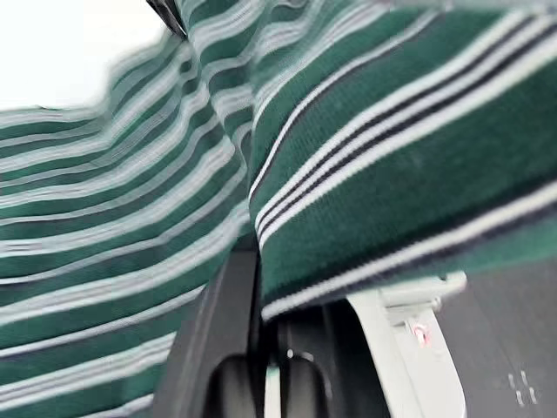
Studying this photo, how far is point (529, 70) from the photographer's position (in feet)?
0.146

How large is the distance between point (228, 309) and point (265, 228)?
0.072 feet

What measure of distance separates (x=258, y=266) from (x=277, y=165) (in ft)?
0.089

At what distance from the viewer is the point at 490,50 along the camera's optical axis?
0.049 metres

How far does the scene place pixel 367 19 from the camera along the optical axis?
0.065 m

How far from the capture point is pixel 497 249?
48 mm

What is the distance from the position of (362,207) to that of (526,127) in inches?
1.18

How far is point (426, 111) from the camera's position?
5.3 centimetres

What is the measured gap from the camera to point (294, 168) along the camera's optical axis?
0.214ft

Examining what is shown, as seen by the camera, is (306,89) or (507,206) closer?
(507,206)

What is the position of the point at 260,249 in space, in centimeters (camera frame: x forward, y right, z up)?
(6.9, -0.5, -0.7)

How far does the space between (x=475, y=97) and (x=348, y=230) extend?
0.034 m

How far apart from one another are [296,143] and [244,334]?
0.046 metres

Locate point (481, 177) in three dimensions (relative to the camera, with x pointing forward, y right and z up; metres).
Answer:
(0.048, 0.036, 0.008)

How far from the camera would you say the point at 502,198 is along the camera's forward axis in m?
0.046

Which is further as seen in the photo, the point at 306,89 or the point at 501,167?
the point at 306,89

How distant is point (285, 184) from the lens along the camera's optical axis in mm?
66

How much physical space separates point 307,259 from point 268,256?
12 mm

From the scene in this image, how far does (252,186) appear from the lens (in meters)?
0.084

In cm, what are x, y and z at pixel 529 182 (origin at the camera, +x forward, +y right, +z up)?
(4.4, 4.2, 0.7)
